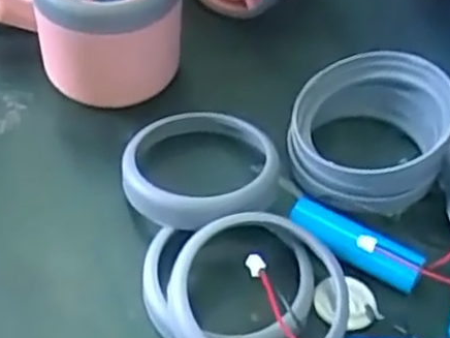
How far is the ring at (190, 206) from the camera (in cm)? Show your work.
Edge pixels: (121, 171), (281, 171)
True size: about 5.9 cm
Size in pixels = 281 - 121 = 160 px
Focal length: about 740 px
Depth = focal length * true size / size in pixels = 740 * 5.9 / 160 = 27.3 cm
